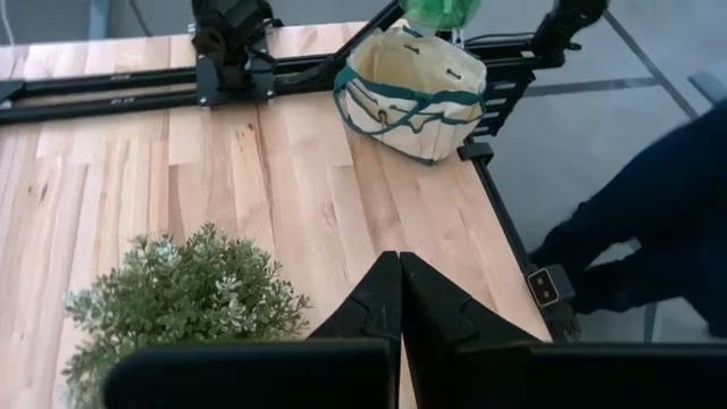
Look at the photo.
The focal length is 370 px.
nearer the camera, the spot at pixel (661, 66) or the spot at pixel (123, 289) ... The spot at pixel (123, 289)
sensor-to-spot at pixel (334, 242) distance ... 52.0 cm
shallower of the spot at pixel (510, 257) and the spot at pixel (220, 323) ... The spot at pixel (220, 323)
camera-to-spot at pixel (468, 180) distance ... 59.8 cm
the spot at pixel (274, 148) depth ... 59.0 cm
